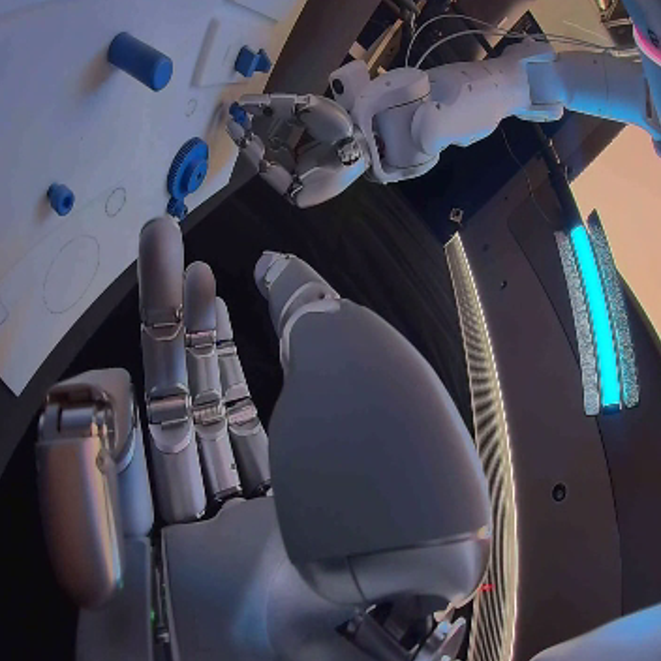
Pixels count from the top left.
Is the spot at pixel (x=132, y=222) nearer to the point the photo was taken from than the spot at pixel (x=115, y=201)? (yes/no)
No.
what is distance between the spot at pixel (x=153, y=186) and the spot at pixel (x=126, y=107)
Close to 9.5 cm.
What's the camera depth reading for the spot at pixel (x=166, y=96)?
It's roughly 14.3 cm from the lens.
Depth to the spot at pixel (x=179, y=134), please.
Looks like 19.1 cm.
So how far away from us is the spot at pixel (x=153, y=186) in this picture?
19.9 cm, roughly.
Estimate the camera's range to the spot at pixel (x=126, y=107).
Around 11.3 cm.
